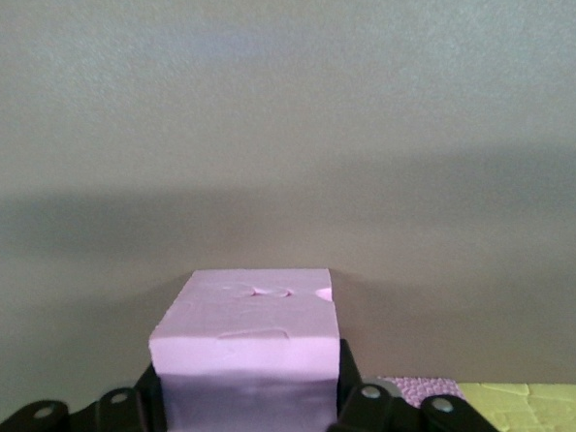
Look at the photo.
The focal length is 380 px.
Distance from camera to the spot at (154, 401): does it exceed 6 centimeters? (yes/no)
=> Yes
Which would the camera see as farther away: the spot at (121, 49) or the pink cube at (246, 341)?
=> spot at (121, 49)
ok so the spot at (221, 418) and the spot at (523, 319), which one is further away from the camera in this shot
=> spot at (523, 319)
From this vantage point, how far off is the spot at (49, 284) (centimetres)? Number only.
=> 18.2
